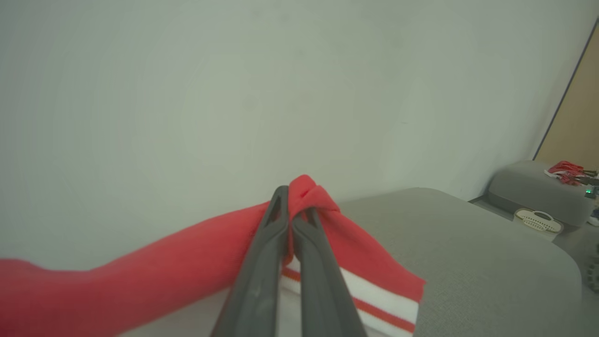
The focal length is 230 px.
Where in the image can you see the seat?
[468, 244]

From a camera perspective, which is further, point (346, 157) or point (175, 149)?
point (346, 157)

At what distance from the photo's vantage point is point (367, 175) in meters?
0.767

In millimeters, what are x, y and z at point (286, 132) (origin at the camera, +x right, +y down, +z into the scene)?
(-33, -124, 528)

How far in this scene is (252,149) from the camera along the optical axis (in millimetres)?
502

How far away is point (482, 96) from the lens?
97.7 centimetres

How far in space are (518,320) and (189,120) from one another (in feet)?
2.088

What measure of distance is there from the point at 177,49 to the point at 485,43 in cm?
106.4

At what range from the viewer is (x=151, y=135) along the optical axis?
0.388m

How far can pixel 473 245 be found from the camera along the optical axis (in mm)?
514

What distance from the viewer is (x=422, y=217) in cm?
61.3

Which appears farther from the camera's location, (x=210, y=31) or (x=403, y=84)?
(x=403, y=84)

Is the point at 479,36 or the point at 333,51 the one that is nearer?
the point at 333,51

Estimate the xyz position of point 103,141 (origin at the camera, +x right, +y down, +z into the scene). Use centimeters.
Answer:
(-31.5, -7.1, 35.5)

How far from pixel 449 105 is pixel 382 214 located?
1.890ft

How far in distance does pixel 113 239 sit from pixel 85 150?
179mm

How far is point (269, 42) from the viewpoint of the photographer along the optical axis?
42.6 centimetres

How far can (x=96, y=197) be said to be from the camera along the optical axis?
15.10 inches
